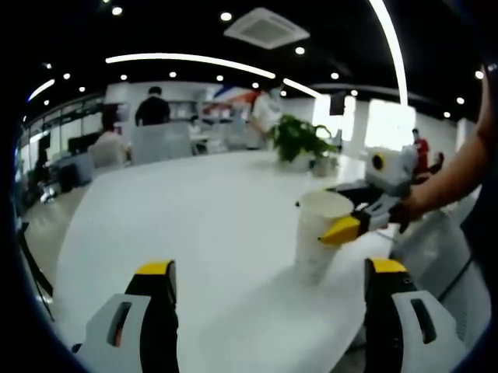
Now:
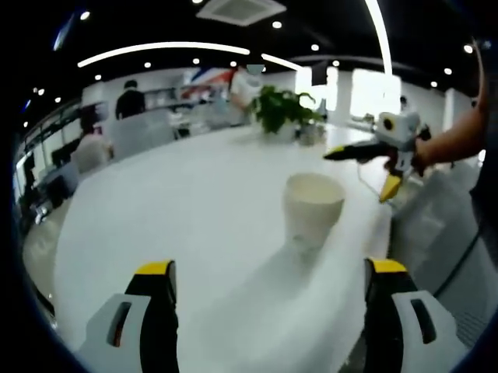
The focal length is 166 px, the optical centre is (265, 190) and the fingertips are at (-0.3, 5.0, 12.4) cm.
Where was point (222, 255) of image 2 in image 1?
[232, 269]
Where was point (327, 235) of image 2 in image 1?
[333, 256]
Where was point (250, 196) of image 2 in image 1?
[262, 221]
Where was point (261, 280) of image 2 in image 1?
[266, 294]
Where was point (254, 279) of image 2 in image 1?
[259, 293]
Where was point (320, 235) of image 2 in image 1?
[326, 255]
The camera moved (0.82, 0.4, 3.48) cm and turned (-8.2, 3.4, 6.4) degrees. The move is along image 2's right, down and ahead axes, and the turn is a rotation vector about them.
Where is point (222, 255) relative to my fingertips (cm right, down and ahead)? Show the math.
Match in image 1: (232, 269)
Lens distortion: small
With the camera's turn undone = (232, 269) rotated by (8.2, -3.4, -6.4) degrees = (231, 246)
Disparity in x = 231 - 222 = 9 px, too small to triangulate
Estimated depth: about 23.2 cm
Right of the camera: about -6.4 cm
Down from the camera: about 9.7 cm
From the fingertips = (right, down, depth) - fingertips = (-6.4, 9.7, 23.2) - (-0.3, 5.0, 12.4) = (-6.1, 4.7, 10.8) cm
Would the fingertips close on that exact spot? no
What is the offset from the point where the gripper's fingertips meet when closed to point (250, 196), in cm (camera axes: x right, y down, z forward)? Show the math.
Match in image 1: (262, 221)
Lens distortion: small
With the camera's turn undone = (262, 221) rotated by (8.2, -3.4, -6.4) degrees = (254, 198)
Disparity in x = 254 - 250 = 4 px, too small to triangulate
Estimated depth: about 37.8 cm
Right of the camera = (x - centre x) * depth / focal length = (250 - 265) * 37.8 / 166 = -3.4 cm
Down from the camera = (y - centre y) * depth / focal length = (196 - 190) * 37.8 / 166 = 1.4 cm
From the fingertips = (right, down, depth) - fingertips = (-3.4, 1.4, 37.8) - (-0.3, 5.0, 12.4) = (-3.1, -3.6, 25.4) cm
Would the fingertips close on that exact spot? no
